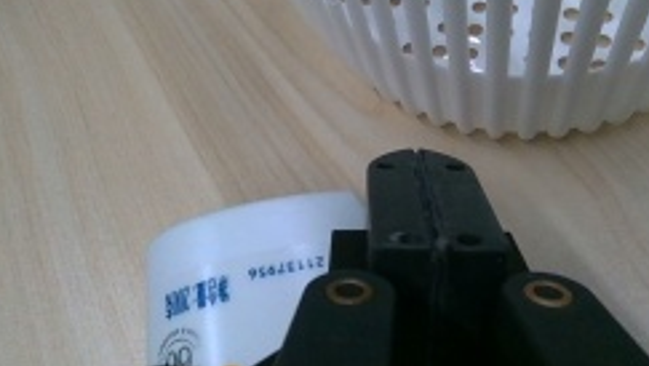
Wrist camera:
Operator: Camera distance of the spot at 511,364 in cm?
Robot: 6.8cm
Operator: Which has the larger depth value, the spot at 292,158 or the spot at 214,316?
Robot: The spot at 292,158
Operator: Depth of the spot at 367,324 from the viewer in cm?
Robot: 6.6cm
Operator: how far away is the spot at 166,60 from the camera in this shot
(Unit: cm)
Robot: 18.5cm
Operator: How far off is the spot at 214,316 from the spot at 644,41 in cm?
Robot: 10.3cm
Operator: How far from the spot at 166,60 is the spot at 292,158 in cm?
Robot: 5.9cm
